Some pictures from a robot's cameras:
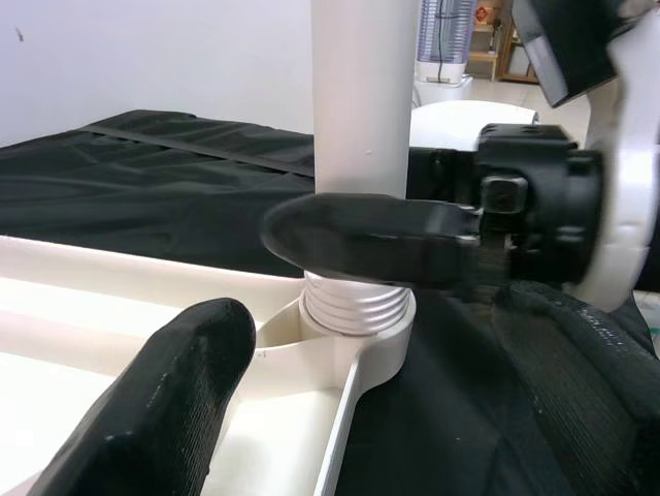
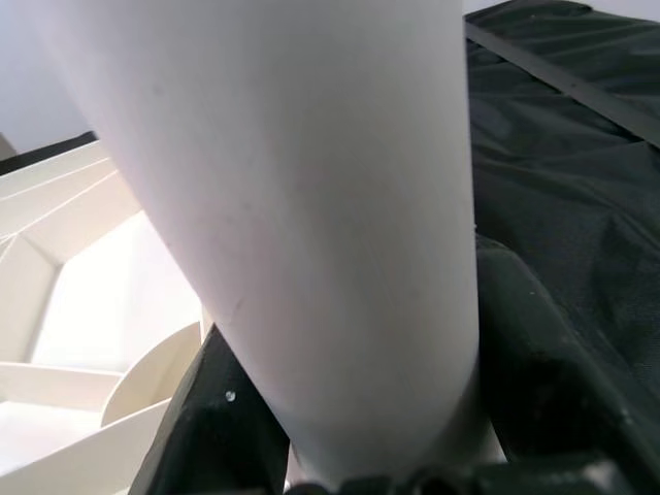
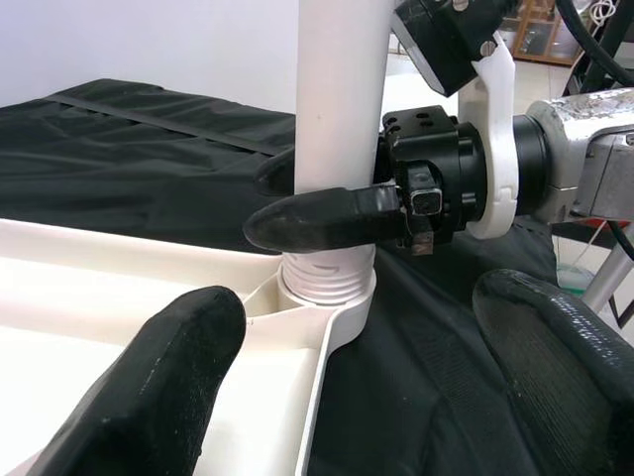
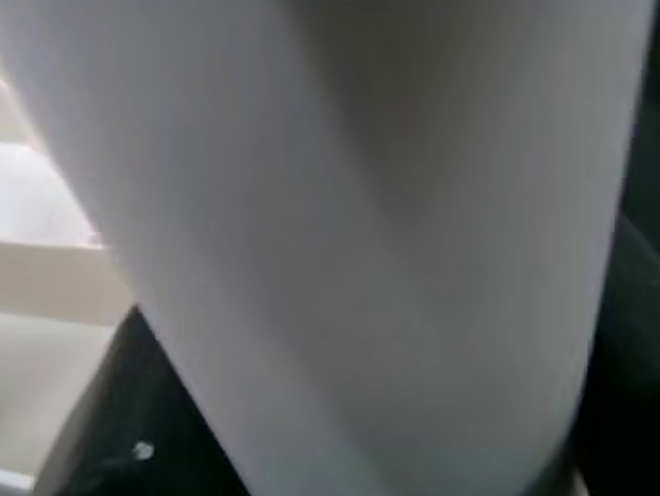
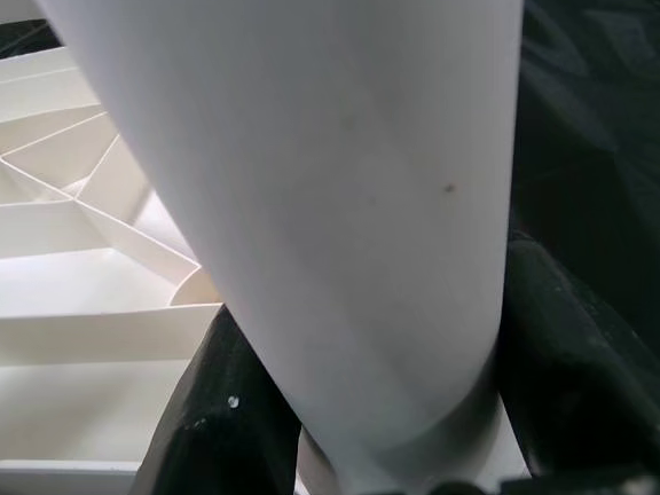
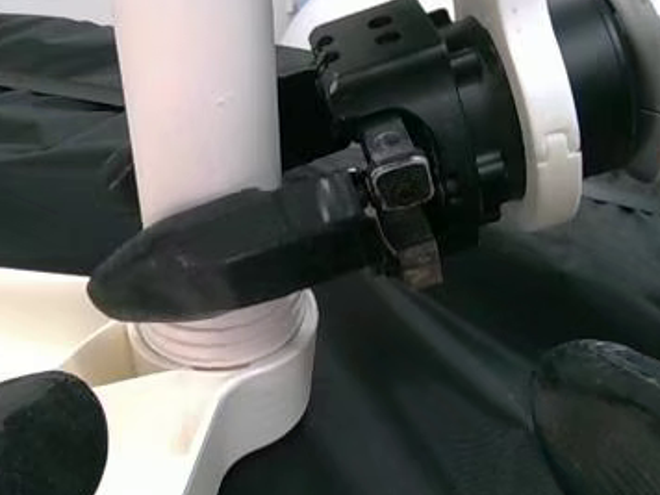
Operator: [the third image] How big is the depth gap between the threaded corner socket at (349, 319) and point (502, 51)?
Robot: 6.0 cm
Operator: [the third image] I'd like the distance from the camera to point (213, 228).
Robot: 31.1 cm
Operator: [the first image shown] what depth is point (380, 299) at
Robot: 18.1 cm
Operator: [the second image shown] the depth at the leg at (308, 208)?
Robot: 5.5 cm
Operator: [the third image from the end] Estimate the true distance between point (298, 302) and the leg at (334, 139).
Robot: 1.6 cm
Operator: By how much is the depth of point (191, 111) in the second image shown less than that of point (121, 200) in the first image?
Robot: 32.0 cm
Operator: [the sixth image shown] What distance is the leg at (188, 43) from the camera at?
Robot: 18.0 cm
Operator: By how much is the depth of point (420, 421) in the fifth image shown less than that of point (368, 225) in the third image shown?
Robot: 11.6 cm
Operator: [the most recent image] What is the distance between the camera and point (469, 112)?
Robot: 18.1 cm
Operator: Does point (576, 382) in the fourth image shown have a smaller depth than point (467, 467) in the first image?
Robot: yes
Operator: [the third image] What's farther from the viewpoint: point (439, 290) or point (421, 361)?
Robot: point (439, 290)
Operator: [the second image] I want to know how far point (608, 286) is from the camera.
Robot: 24.9 cm
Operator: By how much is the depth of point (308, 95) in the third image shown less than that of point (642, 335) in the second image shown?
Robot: 4.5 cm
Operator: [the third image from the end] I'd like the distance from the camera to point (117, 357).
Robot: 6.5 cm
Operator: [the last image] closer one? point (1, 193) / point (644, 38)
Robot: point (644, 38)
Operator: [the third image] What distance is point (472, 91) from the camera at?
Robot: 17.6 cm
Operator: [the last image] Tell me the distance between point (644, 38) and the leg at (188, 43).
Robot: 10.3 cm
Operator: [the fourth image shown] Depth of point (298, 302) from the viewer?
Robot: 6.1 cm
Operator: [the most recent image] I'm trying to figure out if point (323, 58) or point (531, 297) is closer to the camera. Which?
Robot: point (323, 58)
